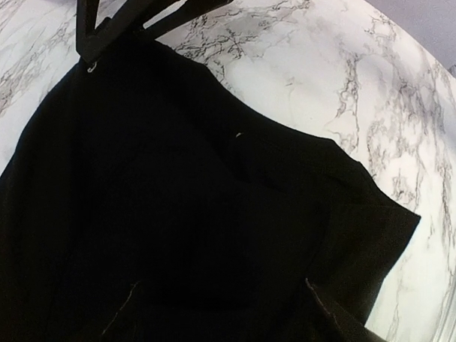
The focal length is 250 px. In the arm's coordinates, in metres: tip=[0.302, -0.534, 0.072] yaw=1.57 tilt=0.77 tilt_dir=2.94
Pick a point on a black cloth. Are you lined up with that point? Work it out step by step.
Black cloth: pixel (152, 212)
Going straight down, the gripper lands at: (208, 283)
Error right in the picture ≈ -0.032 m
Error up in the picture ≈ 0.041 m
Picture right, in the arm's axes = (cos(yaw), sin(yaw)) = (cos(1.57), sin(1.57)) = (0.001, 1.000)
Picture up, in the arm's axes = (-sin(yaw), cos(yaw)) = (-1.000, 0.001)
Move = error right × picture right + error up × picture up = -0.032 × (0.001, 1.000) + 0.041 × (-1.000, 0.001) = (-0.041, -0.032) m
Target = tip + move = (0.302, -0.534) + (-0.041, -0.032) = (0.261, -0.566) m
Distance to move = √((-0.041)² + (-0.032)²) = 0.052 m
Lined up (within 0.02 m)? 0.052 ≥ 0.02, so no
